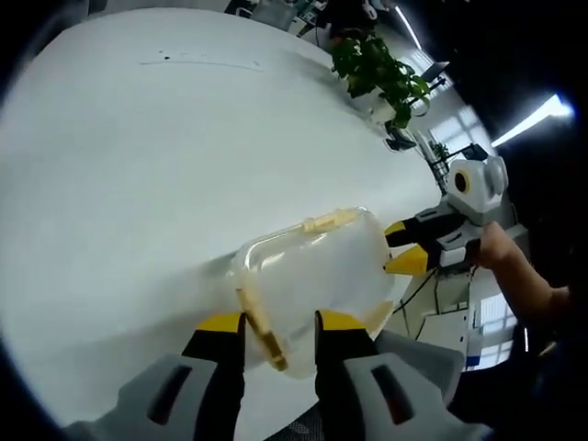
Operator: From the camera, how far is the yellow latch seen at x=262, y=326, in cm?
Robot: 10.6 cm.
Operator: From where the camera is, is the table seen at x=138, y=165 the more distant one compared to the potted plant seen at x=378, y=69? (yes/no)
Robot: No.
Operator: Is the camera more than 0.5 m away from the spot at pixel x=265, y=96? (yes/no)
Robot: No.
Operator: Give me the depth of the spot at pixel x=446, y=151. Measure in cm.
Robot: 262.6 cm.
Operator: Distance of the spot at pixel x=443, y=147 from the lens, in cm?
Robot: 278.8 cm.
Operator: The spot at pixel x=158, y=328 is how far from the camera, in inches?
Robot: 4.7 in.
